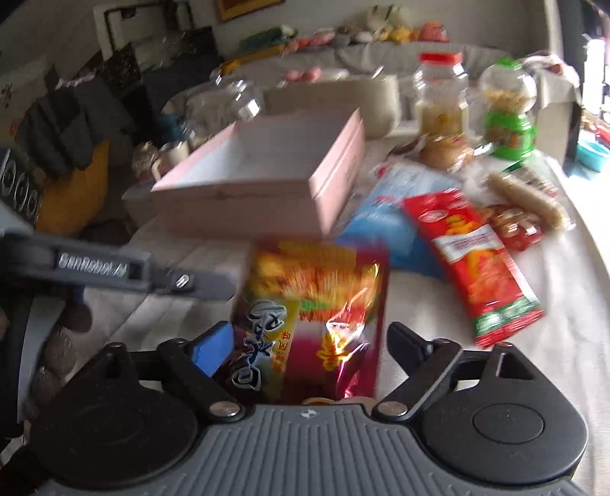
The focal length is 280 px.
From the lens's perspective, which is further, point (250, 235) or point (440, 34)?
point (440, 34)

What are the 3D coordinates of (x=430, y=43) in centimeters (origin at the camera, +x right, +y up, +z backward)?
(83.3, 147.2, -140.0)

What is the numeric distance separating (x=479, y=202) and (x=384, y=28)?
202.7cm

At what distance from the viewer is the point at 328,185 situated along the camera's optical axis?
0.782 feet

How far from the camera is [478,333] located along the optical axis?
0.493ft

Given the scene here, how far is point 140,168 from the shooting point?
864 millimetres

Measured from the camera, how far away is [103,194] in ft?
4.736

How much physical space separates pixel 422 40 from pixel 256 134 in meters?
1.908

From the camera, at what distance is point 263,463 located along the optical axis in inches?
1.59

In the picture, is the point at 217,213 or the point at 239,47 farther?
the point at 239,47

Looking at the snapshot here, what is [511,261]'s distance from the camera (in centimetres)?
17.4

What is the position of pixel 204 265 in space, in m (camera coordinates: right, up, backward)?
(-0.101, -0.007, -0.262)

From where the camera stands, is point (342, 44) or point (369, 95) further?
point (342, 44)

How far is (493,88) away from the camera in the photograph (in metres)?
0.288

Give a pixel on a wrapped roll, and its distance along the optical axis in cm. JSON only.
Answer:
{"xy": [530, 198], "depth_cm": 21.1}

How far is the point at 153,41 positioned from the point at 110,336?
2.440 m

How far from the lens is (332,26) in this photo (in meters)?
1.684

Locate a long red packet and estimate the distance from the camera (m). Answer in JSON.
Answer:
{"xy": [473, 263], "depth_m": 0.176}

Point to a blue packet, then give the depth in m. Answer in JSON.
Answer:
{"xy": [385, 229], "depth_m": 0.217}

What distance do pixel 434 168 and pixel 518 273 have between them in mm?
185
